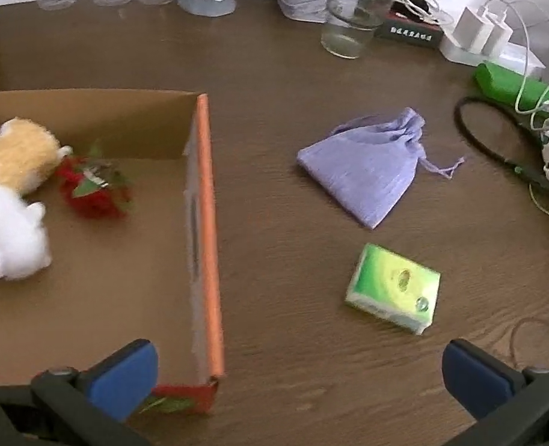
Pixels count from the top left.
- how far the spot at column 316, row 341 from the spot at column 397, row 215
(in m) A rough figure will do. Digits only.
= 0.15
- depth of the spot at column 265, row 220
(in m) A rough figure will do. Digits only.
= 0.37
- Depth estimate for the spot at column 205, row 372, please. (in m) A rough figure will do. Digits only.
= 0.23
- Am I right that the spot at column 377, row 231 is closer to the camera than the spot at column 316, row 341, or not?
= Nope.
- Could you check which is nearer to the camera, the spot at column 348, row 7 or the spot at column 397, row 215?
= spot at column 397, row 215
- Give the depth of the spot at column 112, row 176 relative to the camera. (in m) A rough figure will do. Digits only.
= 0.33
- Next, the distance between the spot at column 348, row 7 and the spot at column 205, row 372. (in m) A rough figure will do. Digits only.
= 0.46
- what is distance between the spot at column 377, row 231 and the spot at column 265, row 220
(in m) A rough figure will do. Digits only.
= 0.10
